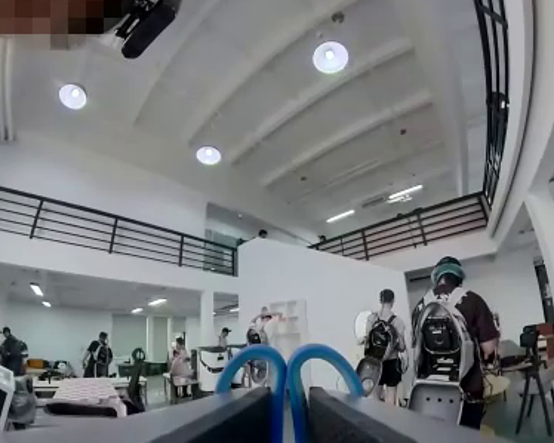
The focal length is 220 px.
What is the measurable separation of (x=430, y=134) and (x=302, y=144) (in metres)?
3.397

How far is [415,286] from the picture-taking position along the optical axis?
14.301ft

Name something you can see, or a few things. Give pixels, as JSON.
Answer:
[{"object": "scissors", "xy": [288, 409]}]

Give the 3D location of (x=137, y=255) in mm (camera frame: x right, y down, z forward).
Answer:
(-2743, 546, 4017)

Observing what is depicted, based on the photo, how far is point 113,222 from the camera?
3.963 metres

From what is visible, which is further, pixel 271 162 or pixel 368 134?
pixel 271 162

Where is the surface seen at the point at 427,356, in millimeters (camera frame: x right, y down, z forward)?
(873, 731, 962)

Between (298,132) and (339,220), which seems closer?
(298,132)

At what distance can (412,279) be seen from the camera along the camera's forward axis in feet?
14.517

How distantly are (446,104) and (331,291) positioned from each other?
176.72 inches

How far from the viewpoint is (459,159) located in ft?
15.227

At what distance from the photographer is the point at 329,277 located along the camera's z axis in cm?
373.5

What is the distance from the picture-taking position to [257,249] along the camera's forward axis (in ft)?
16.826

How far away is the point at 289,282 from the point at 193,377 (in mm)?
2572

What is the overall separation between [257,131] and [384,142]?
10.911ft

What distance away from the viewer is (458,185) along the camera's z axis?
5.868 meters

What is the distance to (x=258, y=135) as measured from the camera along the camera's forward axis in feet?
19.051

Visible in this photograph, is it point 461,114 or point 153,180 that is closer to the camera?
point 461,114
